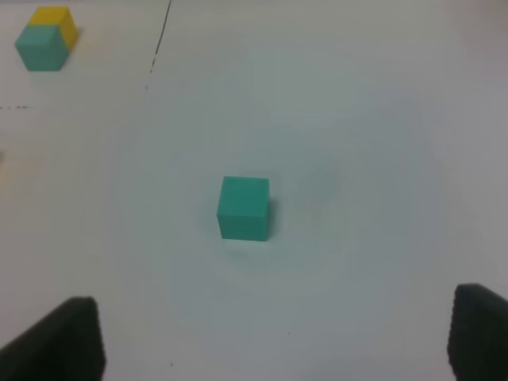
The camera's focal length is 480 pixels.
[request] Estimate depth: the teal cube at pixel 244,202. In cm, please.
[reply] approximately 33.8 centimeters
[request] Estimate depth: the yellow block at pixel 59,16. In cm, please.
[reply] approximately 49.7 centimeters
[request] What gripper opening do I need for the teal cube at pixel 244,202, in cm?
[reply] approximately 3.5 centimeters
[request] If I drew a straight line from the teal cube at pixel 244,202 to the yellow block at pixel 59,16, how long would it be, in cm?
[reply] approximately 31.1 centimeters
